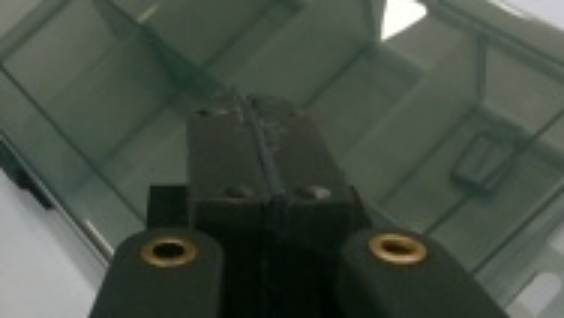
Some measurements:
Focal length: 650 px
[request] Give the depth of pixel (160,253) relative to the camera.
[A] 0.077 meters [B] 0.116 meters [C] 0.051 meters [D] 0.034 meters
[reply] A
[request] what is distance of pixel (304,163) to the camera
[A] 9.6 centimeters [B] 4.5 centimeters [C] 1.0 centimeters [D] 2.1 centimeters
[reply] A
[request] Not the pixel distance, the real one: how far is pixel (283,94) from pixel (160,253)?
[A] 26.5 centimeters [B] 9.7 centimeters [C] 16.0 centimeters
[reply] C
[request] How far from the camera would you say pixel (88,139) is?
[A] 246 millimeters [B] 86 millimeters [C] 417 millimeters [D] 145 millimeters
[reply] A
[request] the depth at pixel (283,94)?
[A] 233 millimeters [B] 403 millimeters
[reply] A
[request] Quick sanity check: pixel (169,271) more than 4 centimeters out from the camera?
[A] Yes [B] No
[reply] A
